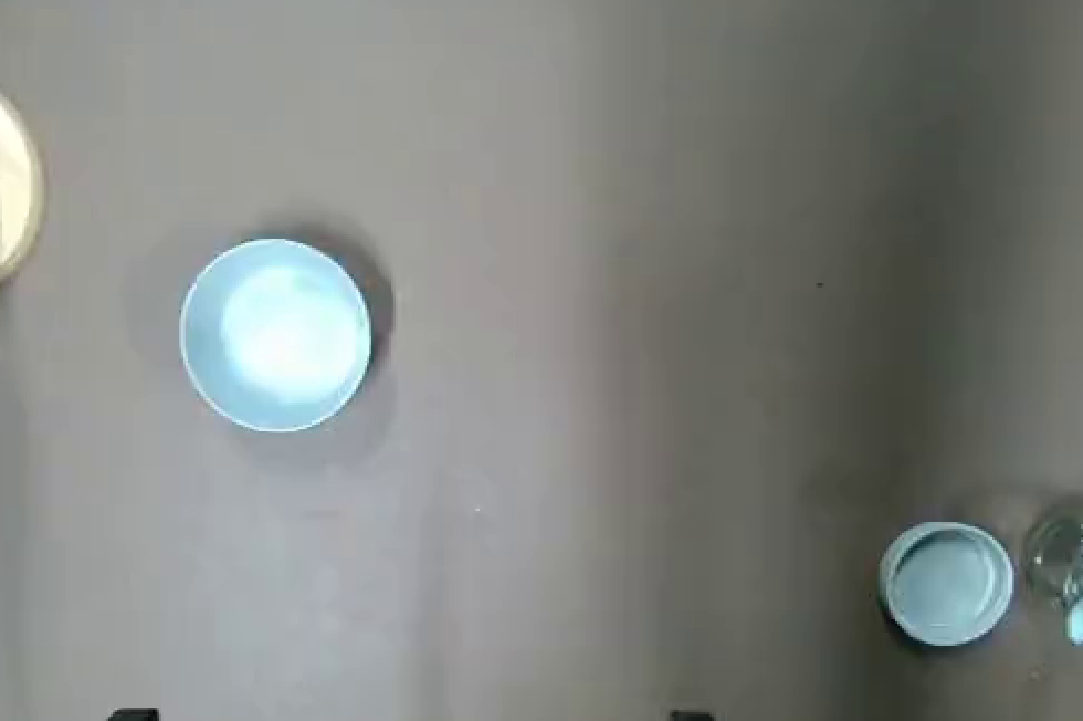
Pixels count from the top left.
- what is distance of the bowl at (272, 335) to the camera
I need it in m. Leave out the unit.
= 0.571
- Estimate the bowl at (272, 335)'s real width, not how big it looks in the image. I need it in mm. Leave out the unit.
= 122
